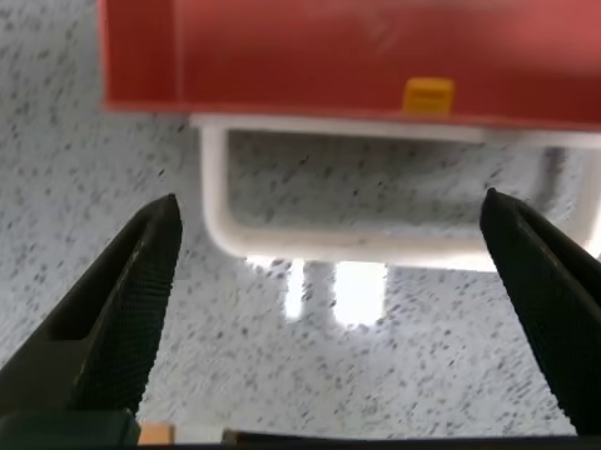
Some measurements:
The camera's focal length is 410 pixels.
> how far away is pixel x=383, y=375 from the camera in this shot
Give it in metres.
0.201
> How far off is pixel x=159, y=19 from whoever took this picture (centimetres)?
14.5
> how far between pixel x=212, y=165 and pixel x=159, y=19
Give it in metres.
0.057
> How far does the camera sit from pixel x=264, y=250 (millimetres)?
150
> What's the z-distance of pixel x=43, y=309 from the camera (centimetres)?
19.4
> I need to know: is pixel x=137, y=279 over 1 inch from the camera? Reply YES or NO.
YES
